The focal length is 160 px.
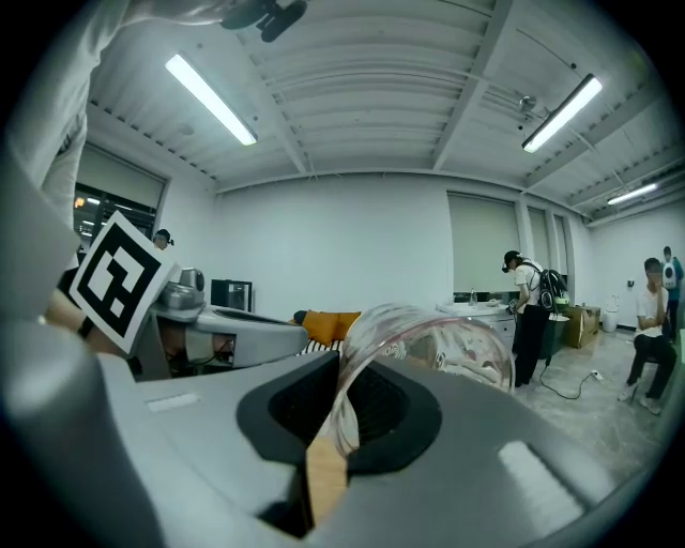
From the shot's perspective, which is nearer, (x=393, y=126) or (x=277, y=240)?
(x=393, y=126)

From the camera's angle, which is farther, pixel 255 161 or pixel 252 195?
pixel 252 195

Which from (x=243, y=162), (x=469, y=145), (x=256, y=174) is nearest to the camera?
(x=469, y=145)

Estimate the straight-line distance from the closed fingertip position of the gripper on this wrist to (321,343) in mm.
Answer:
1697

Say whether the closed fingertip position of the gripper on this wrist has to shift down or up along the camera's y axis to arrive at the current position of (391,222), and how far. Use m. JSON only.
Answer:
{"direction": "up", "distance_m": 0.689}

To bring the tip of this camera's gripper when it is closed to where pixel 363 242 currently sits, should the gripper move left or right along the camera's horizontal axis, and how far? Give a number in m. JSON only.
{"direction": "right", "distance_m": 0.268}

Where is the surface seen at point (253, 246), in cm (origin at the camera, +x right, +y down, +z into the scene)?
(-142.7, -36.2, 235.3)

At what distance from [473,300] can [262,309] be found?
3.043m

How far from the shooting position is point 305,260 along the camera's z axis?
2.208 meters

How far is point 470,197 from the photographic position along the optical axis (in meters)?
2.036

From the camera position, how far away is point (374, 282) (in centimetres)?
205.3

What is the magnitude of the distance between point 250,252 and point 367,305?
1948 mm

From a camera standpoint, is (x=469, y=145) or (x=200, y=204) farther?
(x=200, y=204)

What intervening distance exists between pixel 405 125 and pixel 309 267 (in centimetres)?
208.4

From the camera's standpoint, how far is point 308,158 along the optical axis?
198.2 centimetres

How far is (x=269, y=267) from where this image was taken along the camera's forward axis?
2.289 metres

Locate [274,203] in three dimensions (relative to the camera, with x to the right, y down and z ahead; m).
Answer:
(-1.091, -1.040, 2.347)

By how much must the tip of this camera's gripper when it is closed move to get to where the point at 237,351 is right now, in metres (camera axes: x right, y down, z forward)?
(-0.085, 0.018, 0.010)

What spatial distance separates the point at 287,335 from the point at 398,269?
201.9 centimetres

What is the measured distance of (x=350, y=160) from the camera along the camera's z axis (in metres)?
2.002

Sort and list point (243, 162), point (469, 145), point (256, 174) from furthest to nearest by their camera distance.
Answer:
point (256, 174) → point (243, 162) → point (469, 145)

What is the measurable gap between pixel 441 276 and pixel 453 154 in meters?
1.650

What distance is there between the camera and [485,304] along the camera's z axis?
163.5cm

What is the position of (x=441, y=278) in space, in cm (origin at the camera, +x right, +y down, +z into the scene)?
(127.6, 12.0, 192.4)

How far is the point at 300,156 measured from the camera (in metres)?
1.821

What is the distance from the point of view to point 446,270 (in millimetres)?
1920

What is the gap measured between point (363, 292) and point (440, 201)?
168.0 cm
